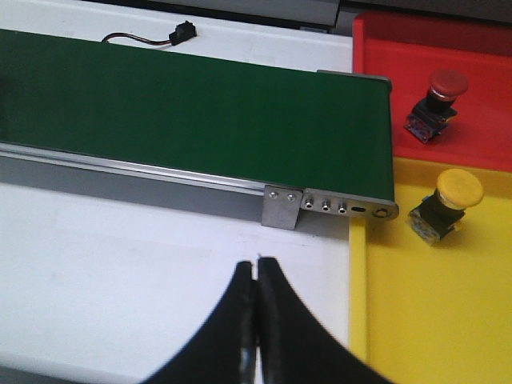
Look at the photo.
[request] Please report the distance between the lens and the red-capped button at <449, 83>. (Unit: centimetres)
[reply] ~39.9 centimetres
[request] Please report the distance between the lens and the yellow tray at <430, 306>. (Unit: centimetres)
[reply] ~34.7 centimetres
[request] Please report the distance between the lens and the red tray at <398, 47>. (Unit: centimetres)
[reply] ~55.1 centimetres
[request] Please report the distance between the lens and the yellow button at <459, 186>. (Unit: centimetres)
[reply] ~33.0 centimetres
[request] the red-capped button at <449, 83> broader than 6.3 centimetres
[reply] no
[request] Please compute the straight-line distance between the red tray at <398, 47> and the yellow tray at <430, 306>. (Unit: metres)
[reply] ~0.362 metres
